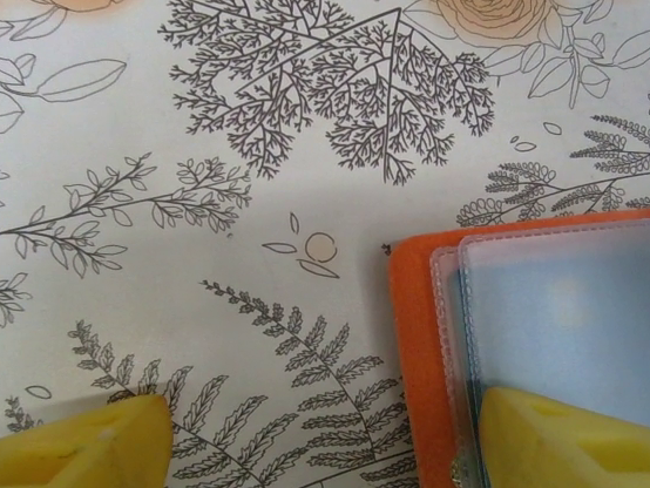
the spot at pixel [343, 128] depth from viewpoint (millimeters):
114
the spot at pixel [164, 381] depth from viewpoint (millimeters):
99
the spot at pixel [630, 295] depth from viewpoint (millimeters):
105
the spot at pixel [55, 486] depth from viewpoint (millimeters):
59
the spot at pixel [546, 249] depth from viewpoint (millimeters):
102
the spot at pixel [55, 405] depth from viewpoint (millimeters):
95
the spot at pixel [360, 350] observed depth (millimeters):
107
